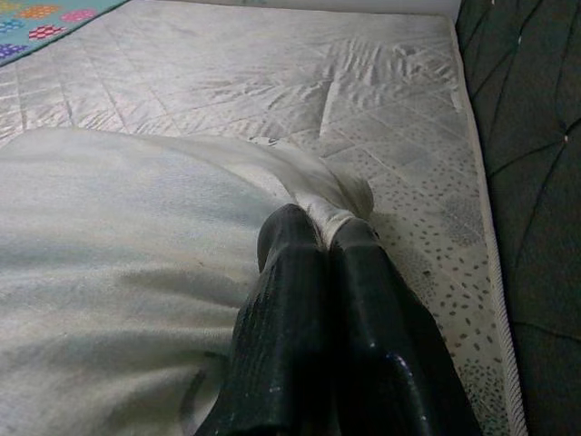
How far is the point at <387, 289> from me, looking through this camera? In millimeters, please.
63 mm.
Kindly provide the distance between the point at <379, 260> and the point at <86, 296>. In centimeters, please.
6.5 cm.
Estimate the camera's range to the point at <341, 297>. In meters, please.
0.066 m.
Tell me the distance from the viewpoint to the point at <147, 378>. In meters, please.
0.073 m.
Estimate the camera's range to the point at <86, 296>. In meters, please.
0.082 m.
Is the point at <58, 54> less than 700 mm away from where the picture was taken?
No.
